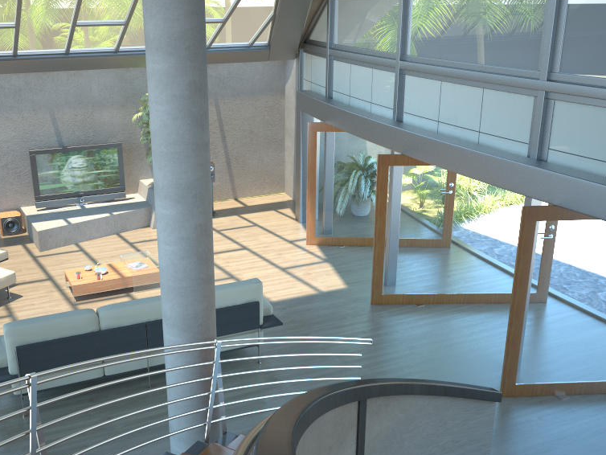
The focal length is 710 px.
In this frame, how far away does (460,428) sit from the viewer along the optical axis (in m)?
5.19

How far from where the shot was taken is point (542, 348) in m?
7.06

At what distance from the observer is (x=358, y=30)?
10.2 m

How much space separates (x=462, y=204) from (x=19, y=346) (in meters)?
5.44

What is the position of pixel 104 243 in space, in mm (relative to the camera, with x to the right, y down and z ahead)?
(-3266, 268, 11536)

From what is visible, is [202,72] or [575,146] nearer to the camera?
[202,72]

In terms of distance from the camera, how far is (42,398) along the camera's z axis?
22.9 feet

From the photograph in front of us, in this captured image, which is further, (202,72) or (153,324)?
(153,324)

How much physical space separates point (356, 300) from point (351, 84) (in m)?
3.23

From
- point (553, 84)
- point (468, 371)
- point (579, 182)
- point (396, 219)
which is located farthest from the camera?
point (396, 219)

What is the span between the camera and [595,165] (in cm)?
652

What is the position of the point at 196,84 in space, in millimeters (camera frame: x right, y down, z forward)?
(-659, -880, 4416)

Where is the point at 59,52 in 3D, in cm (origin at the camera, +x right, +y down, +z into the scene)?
(-370, -265, 1075)

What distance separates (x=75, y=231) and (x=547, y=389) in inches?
301

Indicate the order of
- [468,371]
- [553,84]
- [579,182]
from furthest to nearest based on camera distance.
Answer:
[468,371]
[553,84]
[579,182]

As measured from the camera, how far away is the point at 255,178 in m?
14.3

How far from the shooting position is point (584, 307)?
697cm

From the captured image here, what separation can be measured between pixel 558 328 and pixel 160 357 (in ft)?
13.0

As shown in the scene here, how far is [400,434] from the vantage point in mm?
4544

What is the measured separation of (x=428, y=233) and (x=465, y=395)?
4202 millimetres

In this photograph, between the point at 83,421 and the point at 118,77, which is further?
the point at 118,77

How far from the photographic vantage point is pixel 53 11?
958 centimetres

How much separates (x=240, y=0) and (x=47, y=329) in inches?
234
